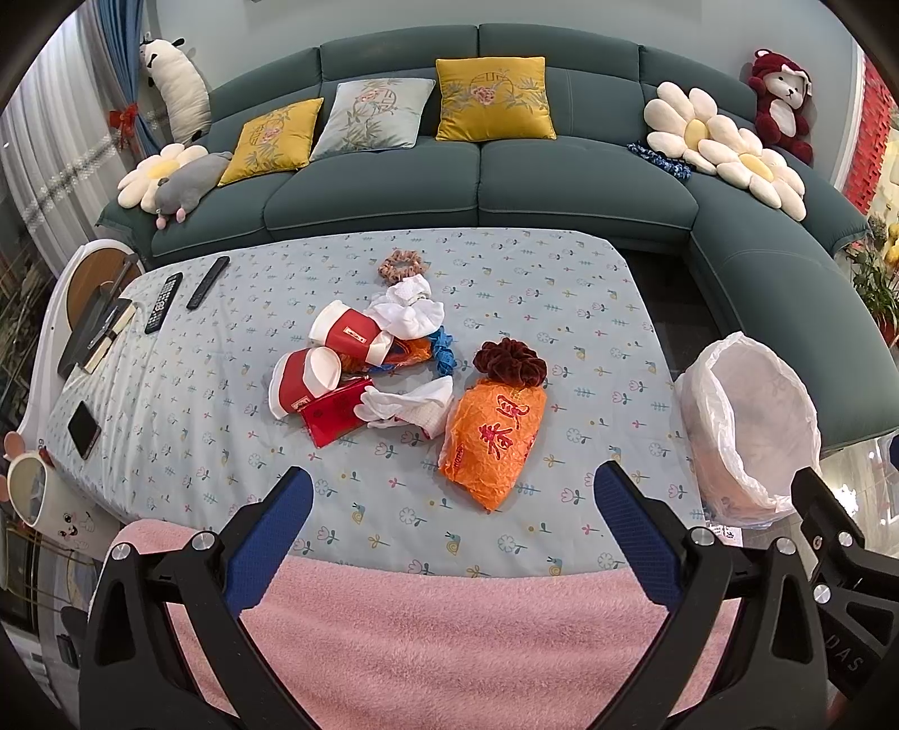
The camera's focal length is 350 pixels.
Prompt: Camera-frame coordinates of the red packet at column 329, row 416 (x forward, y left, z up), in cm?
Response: [36.9, 13.6, -5.8]

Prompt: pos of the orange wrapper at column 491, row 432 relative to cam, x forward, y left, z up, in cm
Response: [32.2, -3.9, -6.3]

